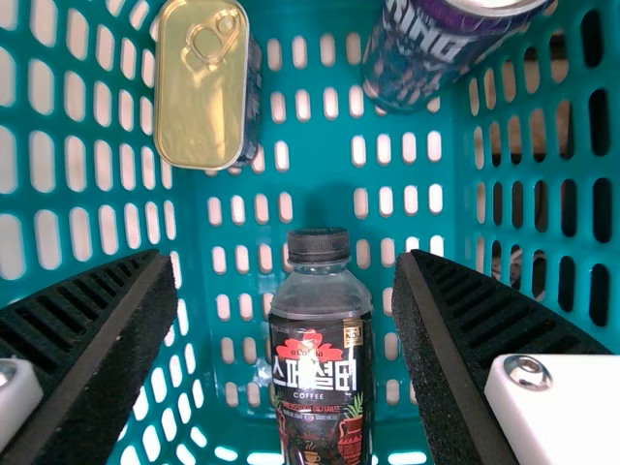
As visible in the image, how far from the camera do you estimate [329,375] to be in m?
0.219

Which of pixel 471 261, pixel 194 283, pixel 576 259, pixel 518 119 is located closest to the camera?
pixel 576 259

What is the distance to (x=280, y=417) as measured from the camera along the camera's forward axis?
0.234 m

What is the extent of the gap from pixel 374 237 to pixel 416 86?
116 mm

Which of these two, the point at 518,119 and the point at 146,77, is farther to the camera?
the point at 146,77

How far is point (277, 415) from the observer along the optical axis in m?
0.238

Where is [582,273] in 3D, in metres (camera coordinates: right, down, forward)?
(0.114, 0.020, 0.156)

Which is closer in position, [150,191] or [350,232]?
[150,191]

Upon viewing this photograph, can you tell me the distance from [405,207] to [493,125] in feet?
0.268

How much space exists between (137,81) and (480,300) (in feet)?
0.716

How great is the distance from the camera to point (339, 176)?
0.275 meters

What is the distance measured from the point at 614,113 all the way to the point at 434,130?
13.6 cm

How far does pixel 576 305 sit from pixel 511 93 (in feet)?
0.360

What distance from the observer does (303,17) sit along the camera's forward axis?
263 millimetres

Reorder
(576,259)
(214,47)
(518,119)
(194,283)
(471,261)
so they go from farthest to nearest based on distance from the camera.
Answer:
(194,283)
(471,261)
(214,47)
(518,119)
(576,259)

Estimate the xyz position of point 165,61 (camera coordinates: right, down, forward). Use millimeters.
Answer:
(-87, -99, 226)

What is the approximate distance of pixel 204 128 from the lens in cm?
22.8

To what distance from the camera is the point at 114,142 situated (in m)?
0.204

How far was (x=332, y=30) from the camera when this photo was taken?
264 mm

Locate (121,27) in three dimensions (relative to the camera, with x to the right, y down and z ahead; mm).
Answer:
(-105, -111, 209)

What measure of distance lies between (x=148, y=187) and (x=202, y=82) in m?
0.072

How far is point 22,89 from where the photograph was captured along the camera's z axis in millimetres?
152
